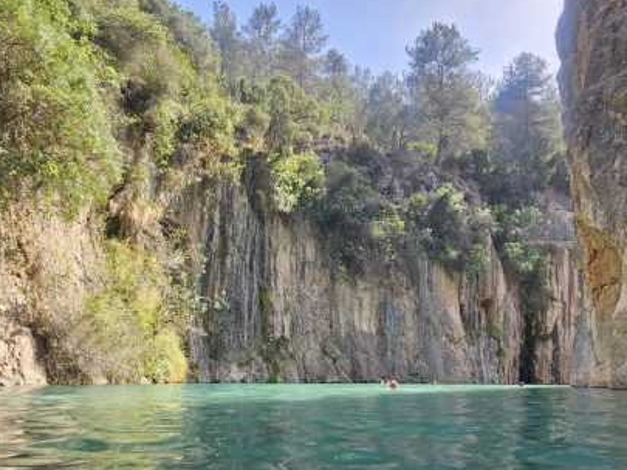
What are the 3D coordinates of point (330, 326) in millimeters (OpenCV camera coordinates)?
(790, 4157, 25181)

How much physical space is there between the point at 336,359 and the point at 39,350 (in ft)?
49.2

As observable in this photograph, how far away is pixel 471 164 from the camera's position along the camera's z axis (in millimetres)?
35104

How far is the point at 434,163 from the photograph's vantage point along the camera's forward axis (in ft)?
115

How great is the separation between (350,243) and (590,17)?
1455cm

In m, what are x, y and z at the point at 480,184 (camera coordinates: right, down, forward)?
(10.15, -2.94, 34.72)

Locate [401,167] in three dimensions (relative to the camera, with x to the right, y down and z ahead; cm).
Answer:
(509, -373, 3300)

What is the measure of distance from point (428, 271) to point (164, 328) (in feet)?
48.3

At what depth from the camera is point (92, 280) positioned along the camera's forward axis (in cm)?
1419

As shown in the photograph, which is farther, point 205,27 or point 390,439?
point 205,27

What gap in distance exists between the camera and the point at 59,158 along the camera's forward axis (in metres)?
10.7

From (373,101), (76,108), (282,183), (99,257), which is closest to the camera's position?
(76,108)

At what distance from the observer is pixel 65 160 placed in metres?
10.8

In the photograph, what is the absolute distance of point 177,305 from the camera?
717 inches

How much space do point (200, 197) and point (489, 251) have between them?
15595 mm

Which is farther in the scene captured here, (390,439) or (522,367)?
(522,367)

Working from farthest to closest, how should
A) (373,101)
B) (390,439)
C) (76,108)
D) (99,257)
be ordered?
1. (373,101)
2. (99,257)
3. (76,108)
4. (390,439)

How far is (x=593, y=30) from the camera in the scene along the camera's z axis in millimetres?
13455

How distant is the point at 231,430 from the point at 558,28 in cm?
1566

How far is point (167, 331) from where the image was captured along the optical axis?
1722 centimetres

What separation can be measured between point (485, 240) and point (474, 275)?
1.90m

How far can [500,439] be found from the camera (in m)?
3.67

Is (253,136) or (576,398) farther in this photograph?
(253,136)
